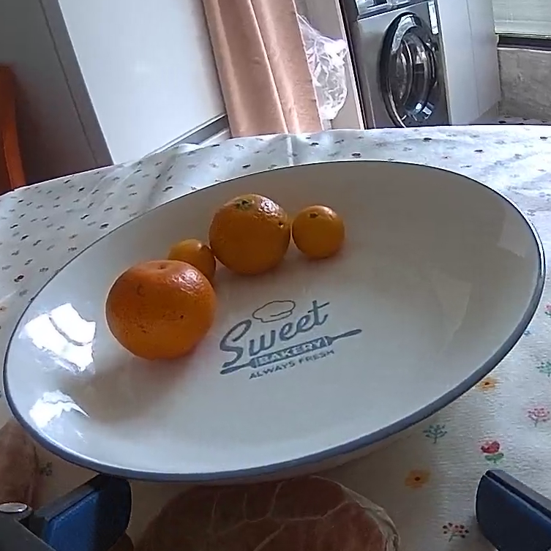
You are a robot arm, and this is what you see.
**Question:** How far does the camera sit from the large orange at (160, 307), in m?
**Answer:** Seen from the camera, the large orange at (160, 307) lies at a depth of 0.201 meters.

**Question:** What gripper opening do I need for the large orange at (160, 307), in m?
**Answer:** For the large orange at (160, 307), the width is 0.044 meters.

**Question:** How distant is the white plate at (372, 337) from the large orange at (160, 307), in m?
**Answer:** The Euclidean distance from the large orange at (160, 307) to the white plate at (372, 337) measures 0.081 meters.

